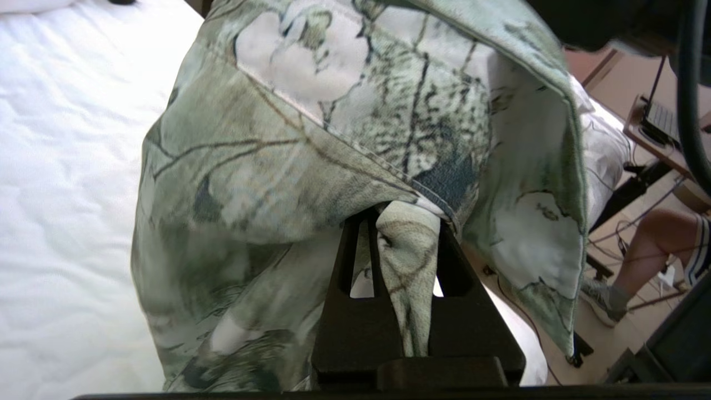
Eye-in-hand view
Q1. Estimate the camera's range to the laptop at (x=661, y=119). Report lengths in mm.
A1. 1133 mm

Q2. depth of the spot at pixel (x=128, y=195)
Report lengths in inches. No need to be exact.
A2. 20 in

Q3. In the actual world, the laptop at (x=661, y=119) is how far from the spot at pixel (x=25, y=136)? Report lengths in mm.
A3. 1565 mm

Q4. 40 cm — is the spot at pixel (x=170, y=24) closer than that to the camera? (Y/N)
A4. N

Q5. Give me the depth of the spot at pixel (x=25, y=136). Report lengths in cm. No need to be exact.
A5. 50 cm

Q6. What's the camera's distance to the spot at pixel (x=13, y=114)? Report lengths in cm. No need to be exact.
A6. 51 cm

